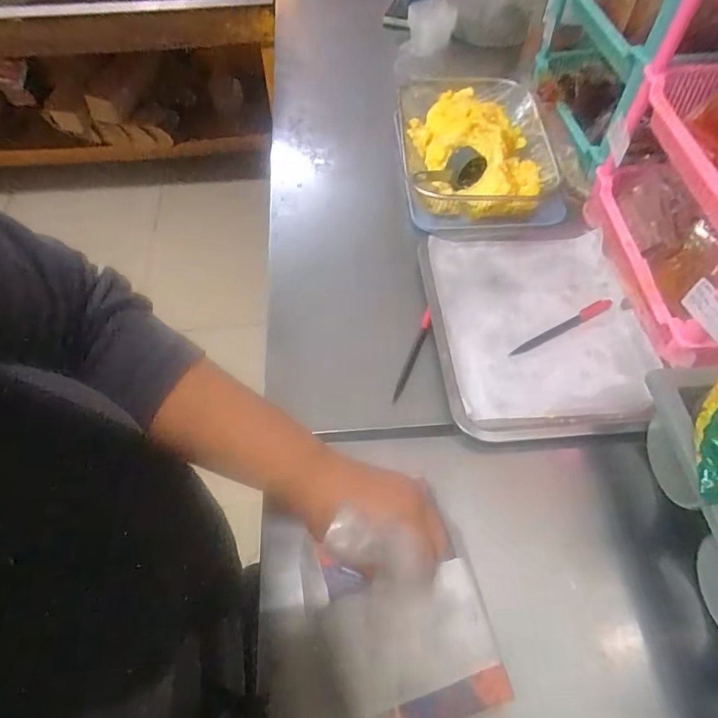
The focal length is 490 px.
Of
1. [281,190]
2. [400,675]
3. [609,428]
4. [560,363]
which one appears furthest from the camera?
[281,190]

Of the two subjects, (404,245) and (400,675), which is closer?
(400,675)

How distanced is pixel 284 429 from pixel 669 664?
397 mm

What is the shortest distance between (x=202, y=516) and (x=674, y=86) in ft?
2.10

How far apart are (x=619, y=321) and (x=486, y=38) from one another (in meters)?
0.64

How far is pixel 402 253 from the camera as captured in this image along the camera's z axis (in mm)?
663

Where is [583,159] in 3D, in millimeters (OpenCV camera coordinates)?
(319, -283, 698)

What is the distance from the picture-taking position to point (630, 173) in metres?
0.64

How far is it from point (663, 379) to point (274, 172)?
0.85 meters

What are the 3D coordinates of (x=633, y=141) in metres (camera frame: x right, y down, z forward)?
(0.358, -0.283, 0.641)

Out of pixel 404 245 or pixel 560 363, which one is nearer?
pixel 560 363

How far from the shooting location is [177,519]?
12.40 inches

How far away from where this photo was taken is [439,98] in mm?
721

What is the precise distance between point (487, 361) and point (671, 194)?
32.5cm

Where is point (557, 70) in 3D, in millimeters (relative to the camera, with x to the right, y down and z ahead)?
(302, -440, 750)

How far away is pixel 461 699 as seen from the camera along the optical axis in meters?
0.35

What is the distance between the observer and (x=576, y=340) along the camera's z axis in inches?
22.67

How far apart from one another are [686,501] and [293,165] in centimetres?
90.1

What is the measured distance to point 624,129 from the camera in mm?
600

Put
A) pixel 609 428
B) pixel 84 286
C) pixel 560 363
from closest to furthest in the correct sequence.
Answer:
1. pixel 84 286
2. pixel 609 428
3. pixel 560 363

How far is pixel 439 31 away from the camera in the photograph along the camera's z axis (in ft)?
2.93

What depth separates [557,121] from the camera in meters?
0.72

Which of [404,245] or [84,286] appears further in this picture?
[404,245]
